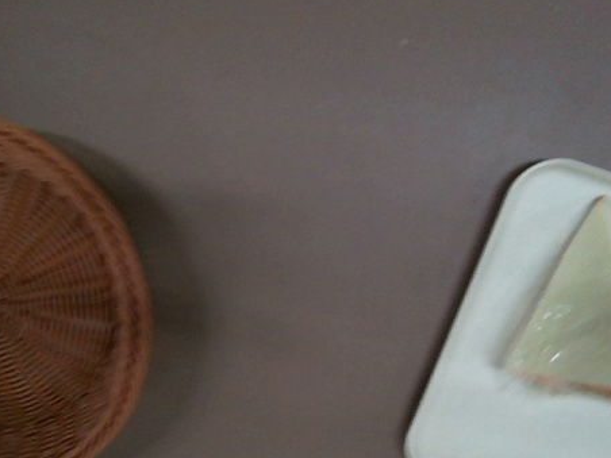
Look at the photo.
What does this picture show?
A round brown wicker basket and a white tray holding what looks like a wrapped sandwich or slice of bread sit on a plain greyish-brown surface, both cut off by the edges of the photo.
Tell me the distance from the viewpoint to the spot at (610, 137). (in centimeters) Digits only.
39.0
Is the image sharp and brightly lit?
No, it is somewhat blurry and dimly lit.
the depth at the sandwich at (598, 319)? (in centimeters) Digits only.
40.3
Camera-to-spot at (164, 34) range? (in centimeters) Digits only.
38.5
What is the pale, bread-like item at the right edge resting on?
A white tray
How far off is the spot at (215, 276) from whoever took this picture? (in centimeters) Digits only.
40.6
